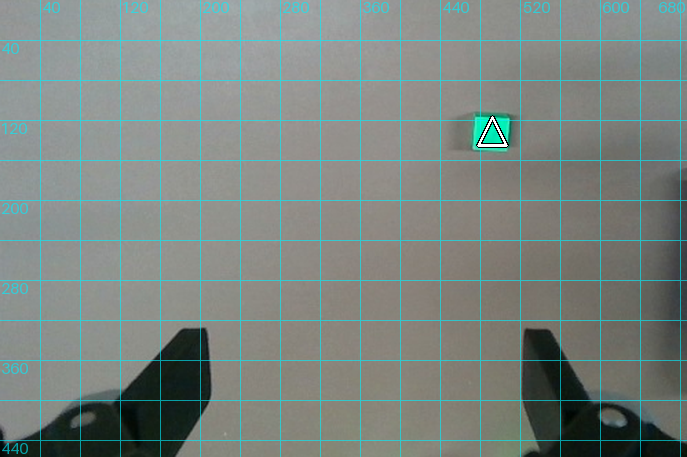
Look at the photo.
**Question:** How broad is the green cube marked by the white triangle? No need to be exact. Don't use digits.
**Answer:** Four centimetres.

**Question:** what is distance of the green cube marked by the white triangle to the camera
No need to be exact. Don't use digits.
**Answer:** Fifty-six centimetres.

